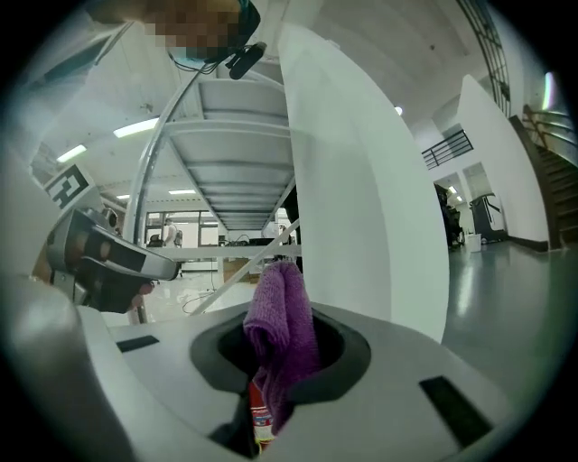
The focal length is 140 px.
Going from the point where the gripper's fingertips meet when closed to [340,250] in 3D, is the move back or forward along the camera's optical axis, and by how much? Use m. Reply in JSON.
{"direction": "forward", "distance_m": 0.076}

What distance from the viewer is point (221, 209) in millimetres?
1185

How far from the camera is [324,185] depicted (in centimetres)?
21.3

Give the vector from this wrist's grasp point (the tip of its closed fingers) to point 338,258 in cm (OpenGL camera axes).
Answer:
(7.9, 1.7, -7.9)

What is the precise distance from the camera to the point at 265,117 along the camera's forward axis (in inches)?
28.33

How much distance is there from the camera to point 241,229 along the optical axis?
2.154 meters

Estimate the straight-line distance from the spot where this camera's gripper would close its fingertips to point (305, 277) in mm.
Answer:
196

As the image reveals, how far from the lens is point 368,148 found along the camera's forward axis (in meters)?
0.126

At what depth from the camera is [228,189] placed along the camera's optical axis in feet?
2.661

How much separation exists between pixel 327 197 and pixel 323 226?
0.049 metres

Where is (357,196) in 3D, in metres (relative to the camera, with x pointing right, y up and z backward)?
(0.083, 0.044, -0.150)

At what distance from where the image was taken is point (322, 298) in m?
0.223

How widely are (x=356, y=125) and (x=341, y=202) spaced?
0.104 m

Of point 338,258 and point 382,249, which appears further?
point 338,258

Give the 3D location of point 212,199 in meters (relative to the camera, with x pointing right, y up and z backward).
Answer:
(-0.570, 0.255, -0.948)

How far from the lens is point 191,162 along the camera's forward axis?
51.9cm

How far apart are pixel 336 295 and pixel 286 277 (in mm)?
131

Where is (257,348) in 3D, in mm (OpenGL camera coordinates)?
(-16, -63, -60)

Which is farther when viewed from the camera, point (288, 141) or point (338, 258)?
point (288, 141)

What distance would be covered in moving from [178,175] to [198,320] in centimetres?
467.8

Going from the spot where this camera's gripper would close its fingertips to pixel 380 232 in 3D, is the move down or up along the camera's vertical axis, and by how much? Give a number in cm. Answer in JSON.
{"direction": "up", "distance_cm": 5.4}

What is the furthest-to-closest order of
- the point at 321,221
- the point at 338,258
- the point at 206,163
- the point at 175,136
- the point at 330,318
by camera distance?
the point at 206,163 → the point at 175,136 → the point at 321,221 → the point at 338,258 → the point at 330,318

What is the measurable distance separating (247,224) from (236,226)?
0.195 metres

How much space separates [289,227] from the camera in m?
0.354

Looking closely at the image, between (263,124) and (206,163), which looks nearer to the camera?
(263,124)

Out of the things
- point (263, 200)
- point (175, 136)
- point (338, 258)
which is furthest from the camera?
point (263, 200)

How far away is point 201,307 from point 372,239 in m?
0.350
